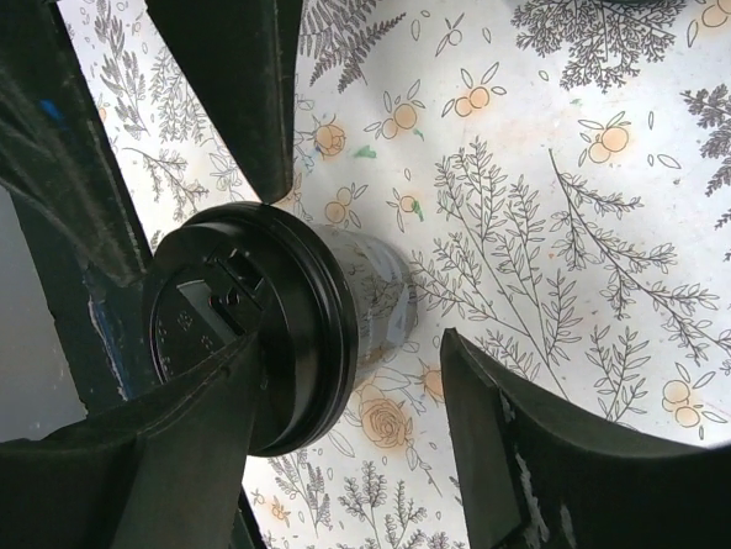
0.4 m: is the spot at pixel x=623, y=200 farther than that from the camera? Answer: no
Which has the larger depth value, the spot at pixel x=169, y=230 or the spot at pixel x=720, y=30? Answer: The spot at pixel x=169, y=230 lies farther out.
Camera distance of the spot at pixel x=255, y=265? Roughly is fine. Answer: Depth: 0.15 m.
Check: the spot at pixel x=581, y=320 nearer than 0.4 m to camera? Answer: yes
